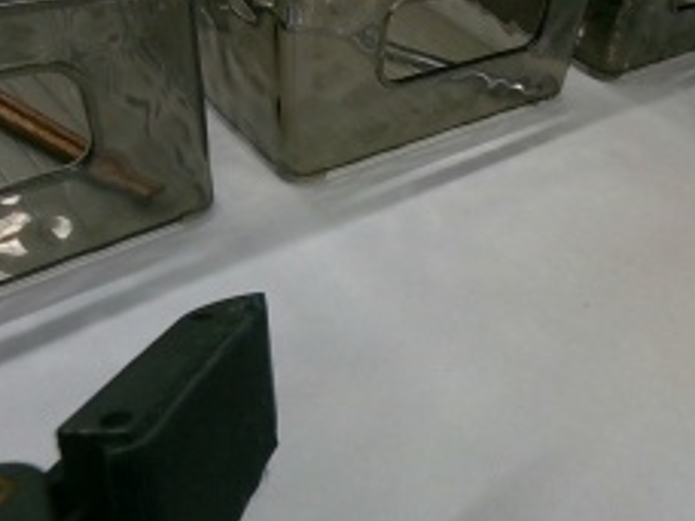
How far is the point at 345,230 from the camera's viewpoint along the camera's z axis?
0.741 feet

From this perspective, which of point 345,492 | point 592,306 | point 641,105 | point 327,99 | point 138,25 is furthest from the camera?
point 641,105

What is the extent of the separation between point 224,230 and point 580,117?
0.171m

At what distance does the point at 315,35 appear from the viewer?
0.207 m

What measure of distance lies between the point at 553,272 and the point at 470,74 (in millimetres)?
90

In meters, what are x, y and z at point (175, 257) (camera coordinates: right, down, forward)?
(-0.051, -0.001, 0.212)

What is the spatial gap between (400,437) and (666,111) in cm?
23.0

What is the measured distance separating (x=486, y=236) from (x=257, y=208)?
0.257 ft

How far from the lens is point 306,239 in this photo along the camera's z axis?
0.221 m

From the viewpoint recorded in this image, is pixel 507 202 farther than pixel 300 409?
Yes

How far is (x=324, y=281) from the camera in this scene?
20.7cm

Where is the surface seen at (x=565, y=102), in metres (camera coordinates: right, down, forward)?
(0.103, -0.075, 0.303)

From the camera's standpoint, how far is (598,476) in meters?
0.158

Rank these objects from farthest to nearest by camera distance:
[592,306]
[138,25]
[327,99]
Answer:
1. [327,99]
2. [592,306]
3. [138,25]

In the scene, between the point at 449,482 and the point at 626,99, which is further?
the point at 626,99

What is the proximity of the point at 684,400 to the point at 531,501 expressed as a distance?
2.34 inches

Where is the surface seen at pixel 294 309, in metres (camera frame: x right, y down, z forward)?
(-0.015, 0.014, 0.198)

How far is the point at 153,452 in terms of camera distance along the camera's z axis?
6.8cm

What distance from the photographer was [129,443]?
0.222ft

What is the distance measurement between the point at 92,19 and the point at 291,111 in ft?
0.226

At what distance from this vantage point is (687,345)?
7.54 inches

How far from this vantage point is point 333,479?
15.7 cm

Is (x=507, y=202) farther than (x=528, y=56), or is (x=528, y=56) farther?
(x=528, y=56)
